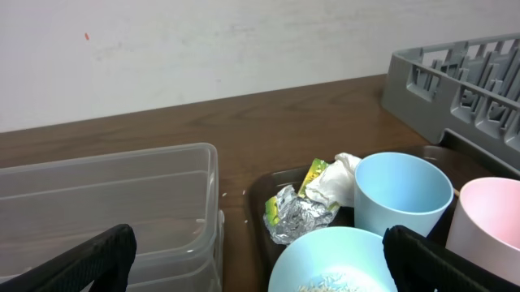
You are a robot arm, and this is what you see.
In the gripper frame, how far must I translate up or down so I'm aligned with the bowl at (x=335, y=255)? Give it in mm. Down 112mm
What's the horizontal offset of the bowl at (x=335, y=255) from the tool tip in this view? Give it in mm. Right 63mm
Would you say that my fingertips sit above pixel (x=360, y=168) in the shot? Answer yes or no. No
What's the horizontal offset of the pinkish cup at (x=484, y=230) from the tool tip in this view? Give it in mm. Right 150mm
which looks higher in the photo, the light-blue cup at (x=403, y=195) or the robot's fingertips The light-blue cup at (x=403, y=195)
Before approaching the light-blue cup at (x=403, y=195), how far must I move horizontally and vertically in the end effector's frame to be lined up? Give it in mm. Right 138mm, down 84mm
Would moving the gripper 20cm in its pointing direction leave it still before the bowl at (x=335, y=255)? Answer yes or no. No
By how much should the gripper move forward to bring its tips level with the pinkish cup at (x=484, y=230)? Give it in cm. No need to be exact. 6cm
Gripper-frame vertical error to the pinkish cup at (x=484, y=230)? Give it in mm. Down 56mm
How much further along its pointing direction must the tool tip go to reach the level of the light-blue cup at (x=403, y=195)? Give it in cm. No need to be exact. 14cm
